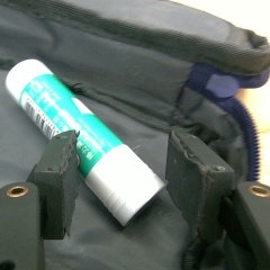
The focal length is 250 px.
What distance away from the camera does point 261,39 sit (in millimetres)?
160

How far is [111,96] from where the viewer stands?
152mm

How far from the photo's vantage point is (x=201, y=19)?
6.18 inches

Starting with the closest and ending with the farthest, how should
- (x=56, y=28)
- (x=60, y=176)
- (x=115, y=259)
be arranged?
(x=60, y=176), (x=115, y=259), (x=56, y=28)

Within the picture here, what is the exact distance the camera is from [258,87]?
0.131 m

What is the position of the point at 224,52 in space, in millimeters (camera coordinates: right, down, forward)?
(39, -37, 114)

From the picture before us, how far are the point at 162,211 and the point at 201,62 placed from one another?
0.238 ft

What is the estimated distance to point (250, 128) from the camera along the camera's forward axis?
112 mm

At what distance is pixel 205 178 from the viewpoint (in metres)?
0.073

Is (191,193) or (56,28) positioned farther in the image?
(56,28)

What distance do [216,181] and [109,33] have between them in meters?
0.091

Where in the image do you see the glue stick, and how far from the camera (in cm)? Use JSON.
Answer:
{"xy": [82, 144], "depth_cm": 9.3}

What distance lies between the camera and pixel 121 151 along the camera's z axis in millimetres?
92

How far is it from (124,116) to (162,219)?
0.062 metres

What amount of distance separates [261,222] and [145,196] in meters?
0.037

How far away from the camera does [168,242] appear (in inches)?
4.34

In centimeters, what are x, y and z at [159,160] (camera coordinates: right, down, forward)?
(1.2, 1.4, 13.4)

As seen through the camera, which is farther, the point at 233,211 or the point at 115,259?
the point at 115,259
